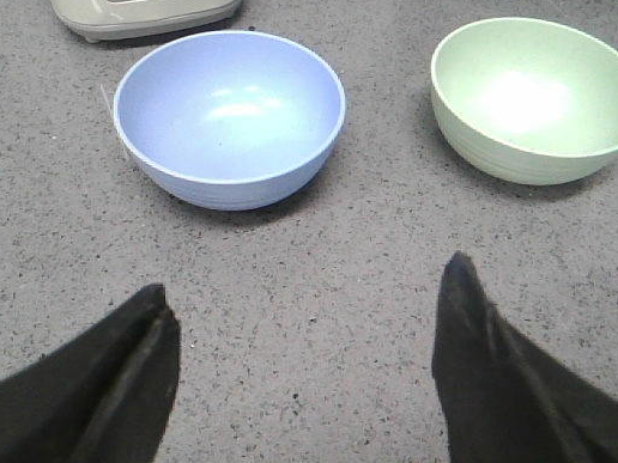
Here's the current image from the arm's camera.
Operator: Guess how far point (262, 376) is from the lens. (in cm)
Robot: 30.0 cm.
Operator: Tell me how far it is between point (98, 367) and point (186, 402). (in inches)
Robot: I'd say 8.7 in.
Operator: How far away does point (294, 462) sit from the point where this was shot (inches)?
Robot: It's roughly 10.9 in from the lens.
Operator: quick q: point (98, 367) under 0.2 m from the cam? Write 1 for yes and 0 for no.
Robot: 1
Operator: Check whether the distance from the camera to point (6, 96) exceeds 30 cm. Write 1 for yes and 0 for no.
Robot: 1
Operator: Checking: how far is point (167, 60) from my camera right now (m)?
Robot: 0.371 m from the camera.
